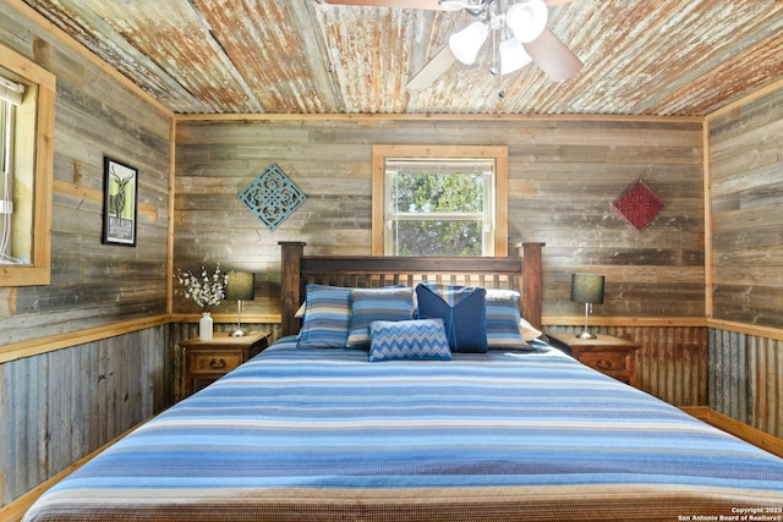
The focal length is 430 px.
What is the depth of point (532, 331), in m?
2.896
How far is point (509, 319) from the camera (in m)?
2.742
